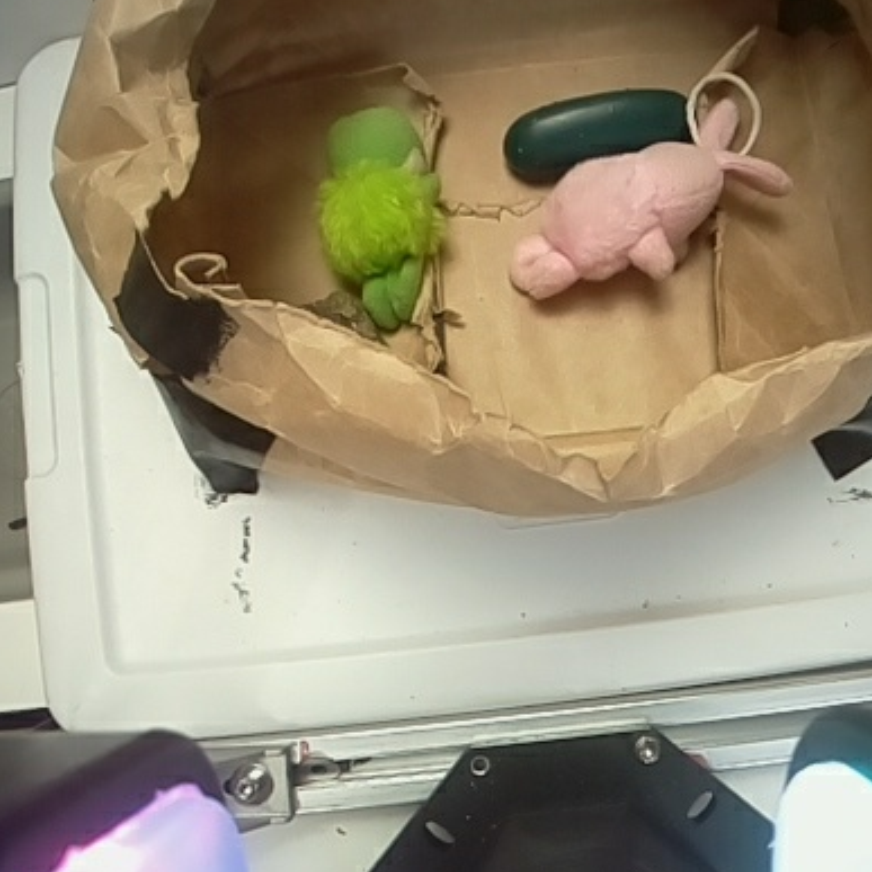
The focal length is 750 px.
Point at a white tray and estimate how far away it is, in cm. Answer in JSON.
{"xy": [289, 607], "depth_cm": 28.6}
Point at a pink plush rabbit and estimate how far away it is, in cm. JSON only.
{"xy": [620, 210], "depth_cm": 25.0}
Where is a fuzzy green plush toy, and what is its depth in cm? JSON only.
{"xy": [379, 217], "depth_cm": 25.3}
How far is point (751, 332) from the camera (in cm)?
27.2
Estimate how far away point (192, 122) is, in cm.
19.4
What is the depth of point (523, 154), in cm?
27.8
